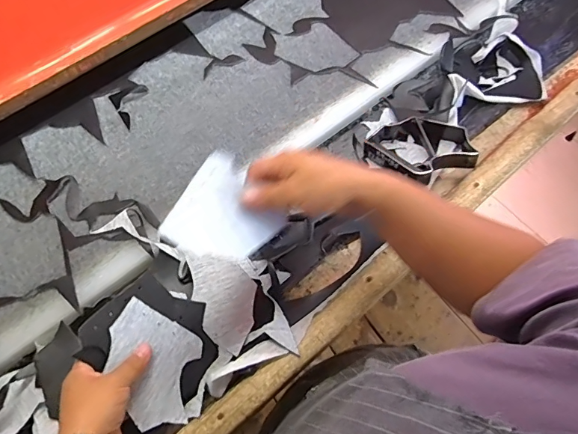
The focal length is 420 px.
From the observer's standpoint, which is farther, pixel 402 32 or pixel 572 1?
pixel 572 1

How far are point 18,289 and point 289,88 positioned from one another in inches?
18.39

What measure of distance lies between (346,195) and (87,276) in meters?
0.35

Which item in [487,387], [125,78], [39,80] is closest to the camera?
[487,387]

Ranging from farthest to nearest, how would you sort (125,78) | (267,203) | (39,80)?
(125,78), (39,80), (267,203)

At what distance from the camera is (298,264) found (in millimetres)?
554

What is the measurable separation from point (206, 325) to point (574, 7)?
0.83m

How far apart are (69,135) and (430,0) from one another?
64.4cm

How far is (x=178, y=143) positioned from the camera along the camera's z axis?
0.61 metres

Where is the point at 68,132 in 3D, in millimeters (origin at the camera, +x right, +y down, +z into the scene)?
(-329, -127, 617)

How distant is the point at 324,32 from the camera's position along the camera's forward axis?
2.295 ft

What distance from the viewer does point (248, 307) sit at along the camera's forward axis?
1.643 ft

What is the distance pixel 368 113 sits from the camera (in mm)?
675

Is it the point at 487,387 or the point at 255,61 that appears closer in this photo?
the point at 487,387

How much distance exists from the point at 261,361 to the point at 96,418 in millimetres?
170

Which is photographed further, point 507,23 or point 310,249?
point 507,23

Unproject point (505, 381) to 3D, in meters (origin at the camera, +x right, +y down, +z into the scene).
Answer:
(0.117, 0.089, 0.226)

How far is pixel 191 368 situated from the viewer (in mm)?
476

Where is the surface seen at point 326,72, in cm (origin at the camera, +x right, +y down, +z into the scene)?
(6.0, -23.1, 66.5)

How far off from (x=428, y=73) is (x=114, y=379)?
0.65m

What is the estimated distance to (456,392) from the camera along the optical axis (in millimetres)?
235

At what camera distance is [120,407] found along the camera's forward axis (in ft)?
1.29

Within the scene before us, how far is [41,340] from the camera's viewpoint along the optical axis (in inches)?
20.07
